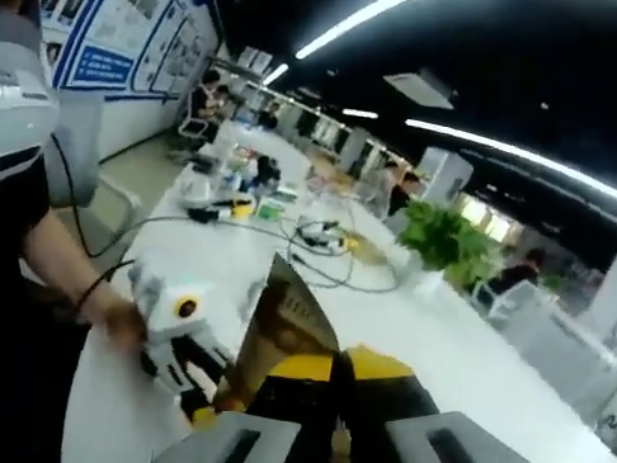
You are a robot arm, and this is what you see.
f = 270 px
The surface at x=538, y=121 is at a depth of 223 centimetres.
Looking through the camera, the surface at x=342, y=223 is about 122 centimetres away.
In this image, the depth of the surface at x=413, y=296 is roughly 85 centimetres.
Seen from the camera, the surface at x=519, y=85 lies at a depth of 196 centimetres.
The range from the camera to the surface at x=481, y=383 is 49 centimetres.
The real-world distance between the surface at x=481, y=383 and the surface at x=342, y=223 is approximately 89 centimetres.
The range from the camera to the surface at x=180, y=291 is 23 centimetres.
